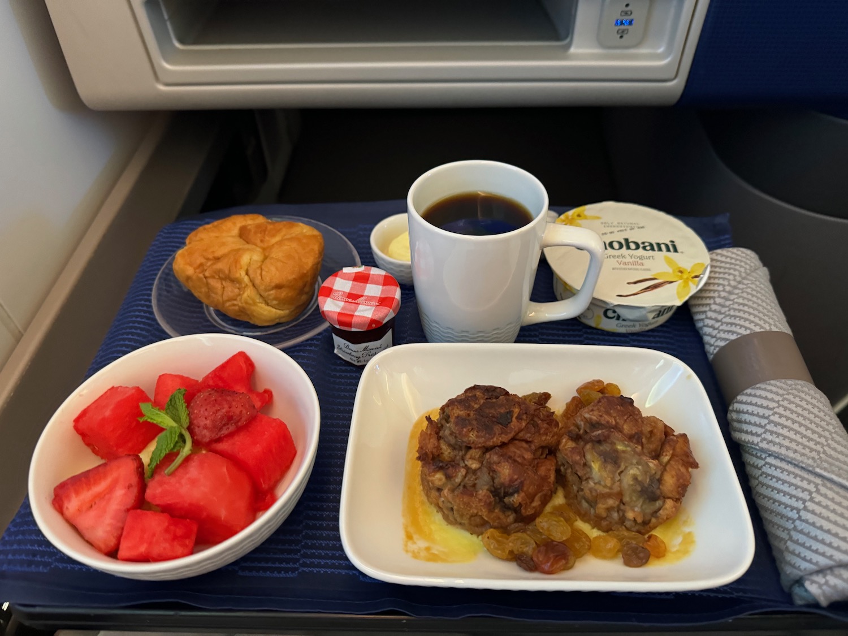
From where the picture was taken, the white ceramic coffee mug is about 380 millimetres away.
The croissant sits 437 millimetres from the camera.
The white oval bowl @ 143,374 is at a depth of 393 millimetres.
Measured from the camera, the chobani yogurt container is 453 millimetres away.
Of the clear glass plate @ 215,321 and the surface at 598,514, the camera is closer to the surface at 598,514.
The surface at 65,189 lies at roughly 507 millimetres from the camera.
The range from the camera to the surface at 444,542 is 353 millimetres.
